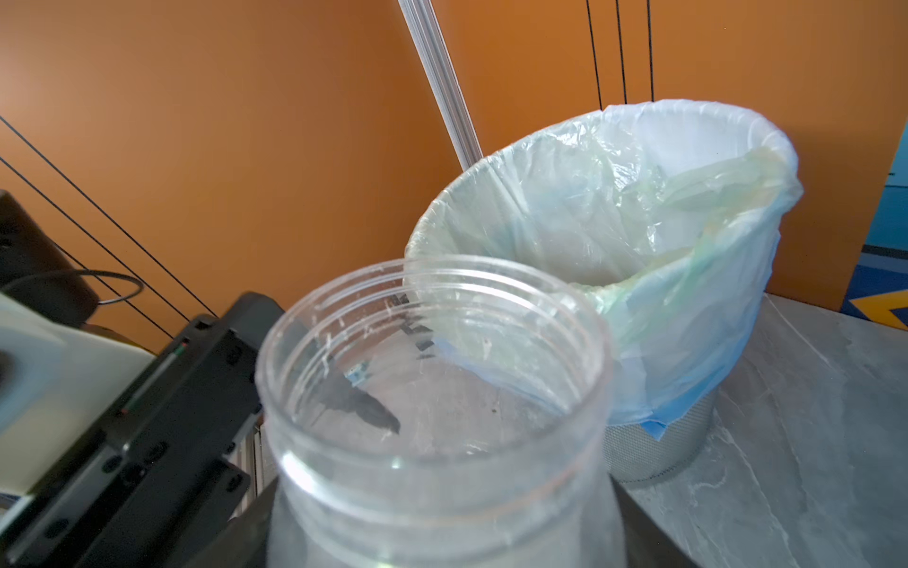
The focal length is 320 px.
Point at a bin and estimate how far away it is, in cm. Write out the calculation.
Location: (639, 162)
Endpoints: (536, 132), (743, 350)
Size in pixels = √((743 - 536)² + (350 - 132)²) = 301 px
Actual size ≈ 25.8 cm
Distance = focal length · actual size / size in pixels = 320 · 25.8 / 301 = 27.4 cm
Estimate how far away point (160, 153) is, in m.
0.51
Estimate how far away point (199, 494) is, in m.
0.14
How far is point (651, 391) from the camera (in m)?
0.20
